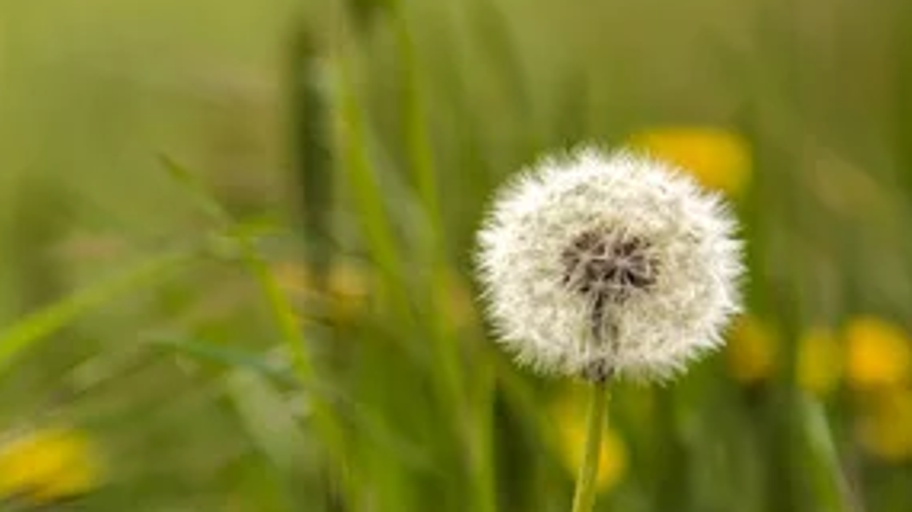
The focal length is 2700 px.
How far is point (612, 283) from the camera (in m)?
0.39
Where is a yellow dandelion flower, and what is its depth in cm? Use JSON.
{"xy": [36, 468], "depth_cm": 75.2}
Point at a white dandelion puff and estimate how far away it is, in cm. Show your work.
Pixel: (609, 267)
Edge pixels: (478, 251), (740, 280)
Apparent size = √((740 - 478)² + (280 - 251)²) = 264 px
Physical size ≈ 3.9 cm
Depth = focal length × physical size / apparent size = 2700 × 3.9 / 264 = 39.9 cm
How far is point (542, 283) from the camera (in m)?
0.40
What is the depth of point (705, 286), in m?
0.39
